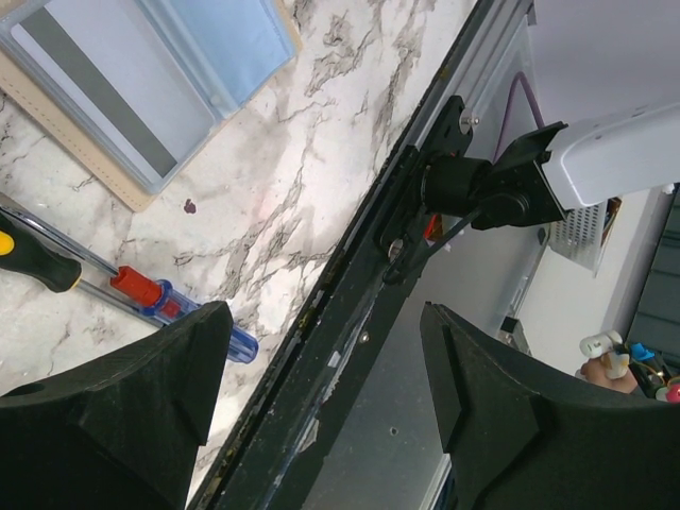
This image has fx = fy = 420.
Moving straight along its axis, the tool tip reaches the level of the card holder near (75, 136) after 9 cm.
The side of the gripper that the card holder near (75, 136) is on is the left.
